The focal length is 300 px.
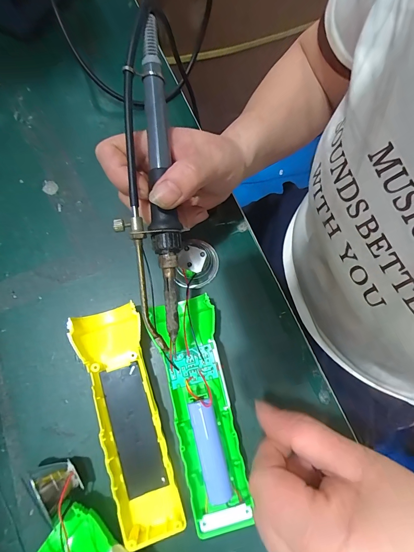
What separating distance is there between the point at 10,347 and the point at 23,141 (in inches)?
7.99

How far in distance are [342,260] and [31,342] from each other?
0.829 ft

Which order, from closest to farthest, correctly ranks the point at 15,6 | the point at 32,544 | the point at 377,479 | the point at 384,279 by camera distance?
the point at 377,479, the point at 384,279, the point at 32,544, the point at 15,6

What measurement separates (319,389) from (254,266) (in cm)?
11.4

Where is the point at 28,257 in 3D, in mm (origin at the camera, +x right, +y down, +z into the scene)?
(-160, -16, 270)

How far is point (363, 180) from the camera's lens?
18.8 centimetres

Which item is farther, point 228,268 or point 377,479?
point 228,268

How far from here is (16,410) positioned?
23.8 centimetres

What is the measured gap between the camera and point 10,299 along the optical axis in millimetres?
260

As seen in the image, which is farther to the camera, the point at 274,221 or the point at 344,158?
the point at 274,221

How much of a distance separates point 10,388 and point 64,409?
0.156 ft

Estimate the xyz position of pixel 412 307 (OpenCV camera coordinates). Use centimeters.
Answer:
(11.6, 1.8, 17.1)

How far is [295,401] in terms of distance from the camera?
0.242 m

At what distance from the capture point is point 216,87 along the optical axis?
732 millimetres

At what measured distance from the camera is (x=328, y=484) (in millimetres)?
135

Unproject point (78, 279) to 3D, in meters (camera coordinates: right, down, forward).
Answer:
(-0.113, 0.003, 0.264)

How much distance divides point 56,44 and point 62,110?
0.105m

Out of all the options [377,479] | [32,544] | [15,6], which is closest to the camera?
[377,479]

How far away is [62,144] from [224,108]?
63.1 centimetres

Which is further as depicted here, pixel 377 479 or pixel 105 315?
pixel 105 315

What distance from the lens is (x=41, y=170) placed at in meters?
0.291

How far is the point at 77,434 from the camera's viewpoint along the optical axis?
0.773 feet

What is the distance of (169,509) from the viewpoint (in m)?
0.222
